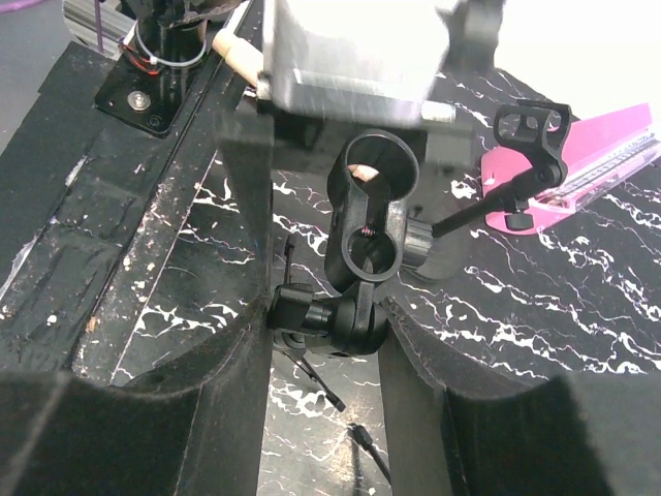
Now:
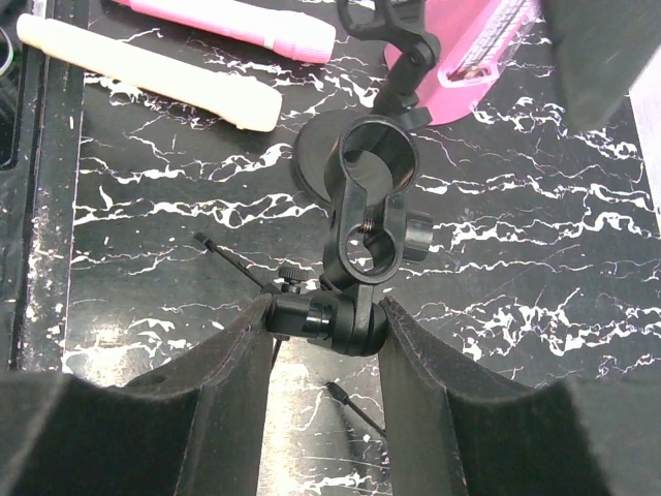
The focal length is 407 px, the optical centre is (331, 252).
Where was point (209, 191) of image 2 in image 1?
[310, 216]
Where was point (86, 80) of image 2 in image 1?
[245, 92]
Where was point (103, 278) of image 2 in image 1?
[200, 256]
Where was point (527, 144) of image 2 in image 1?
[576, 277]
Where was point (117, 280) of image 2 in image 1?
[210, 262]
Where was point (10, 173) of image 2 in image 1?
[160, 141]
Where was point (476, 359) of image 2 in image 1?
hidden
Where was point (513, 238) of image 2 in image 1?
[545, 354]
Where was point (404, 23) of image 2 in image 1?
[549, 146]
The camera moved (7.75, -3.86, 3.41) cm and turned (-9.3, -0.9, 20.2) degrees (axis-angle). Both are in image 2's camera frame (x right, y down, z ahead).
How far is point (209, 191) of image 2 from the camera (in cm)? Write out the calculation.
Same point in image 1: (310, 216)
Lens distortion: small
With the camera's turn undone = (310, 216) rotated by (9.3, 0.9, -20.2) degrees = (293, 158)
Parallax in x = 293 − 209 = 84 px
Pixels from centre = 293 − 331 = -38 px
Depth = (focal length × move right − pixels from centre × move ahead) / parallax = (407 × 7.75 − (-38) × 3.41) / 84 = (3154.25 − (-129.58)) / 84 = 3283.83 / 84 = 39.1 cm
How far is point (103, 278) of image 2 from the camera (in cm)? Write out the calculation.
Same point in image 1: (200, 256)
Lens distortion: small
With the camera's turn undone = (200, 256) rotated by (9.3, 0.9, -20.2) degrees = (204, 235)
Parallax in x = 204 − 103 = 101 px
Pixels from centre = 204 − 331 = -127 px
Depth = (focal length × move right − pixels from centre × move ahead) / parallax = (407 × 7.75 − (-127) × 3.41) / 101 = (3154.25 − (-433.07)) / 101 = 3587.32 / 101 = 35.5 cm
